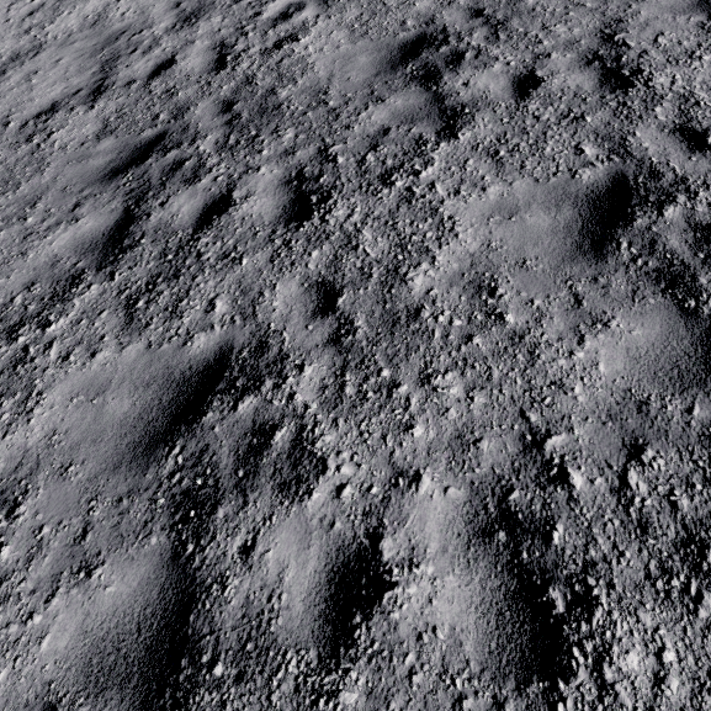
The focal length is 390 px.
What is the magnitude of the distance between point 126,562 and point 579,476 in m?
3.05

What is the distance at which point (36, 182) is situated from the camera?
18.3ft

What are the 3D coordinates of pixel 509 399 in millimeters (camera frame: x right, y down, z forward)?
(1130, 323, 2834)

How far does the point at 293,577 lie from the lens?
248 cm

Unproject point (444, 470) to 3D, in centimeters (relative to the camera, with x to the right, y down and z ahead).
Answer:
(61, 78, 265)

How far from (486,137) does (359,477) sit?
13.3ft

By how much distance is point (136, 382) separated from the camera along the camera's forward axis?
3491 millimetres

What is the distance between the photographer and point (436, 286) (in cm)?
348

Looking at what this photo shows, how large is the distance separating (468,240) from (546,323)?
1.11 metres

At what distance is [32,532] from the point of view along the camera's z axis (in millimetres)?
2935

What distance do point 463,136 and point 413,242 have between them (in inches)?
69.7

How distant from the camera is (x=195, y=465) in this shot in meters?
2.99

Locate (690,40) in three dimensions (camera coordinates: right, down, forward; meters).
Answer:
(4.23, -3.98, 4.80)

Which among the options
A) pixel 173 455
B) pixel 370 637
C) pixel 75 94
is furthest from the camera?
pixel 75 94

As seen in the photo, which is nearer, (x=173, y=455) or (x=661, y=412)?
(x=661, y=412)

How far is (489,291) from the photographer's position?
11.0ft

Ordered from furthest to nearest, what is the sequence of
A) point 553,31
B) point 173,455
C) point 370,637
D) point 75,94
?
point 75,94
point 553,31
point 173,455
point 370,637

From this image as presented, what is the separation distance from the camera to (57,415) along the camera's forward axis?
136 inches

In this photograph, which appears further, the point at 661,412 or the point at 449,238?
the point at 449,238

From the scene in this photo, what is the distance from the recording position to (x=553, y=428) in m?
2.67

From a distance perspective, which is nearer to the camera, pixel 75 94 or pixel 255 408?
pixel 255 408

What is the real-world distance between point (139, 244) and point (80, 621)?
3.56 m

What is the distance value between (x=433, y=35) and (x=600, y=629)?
7.39 m
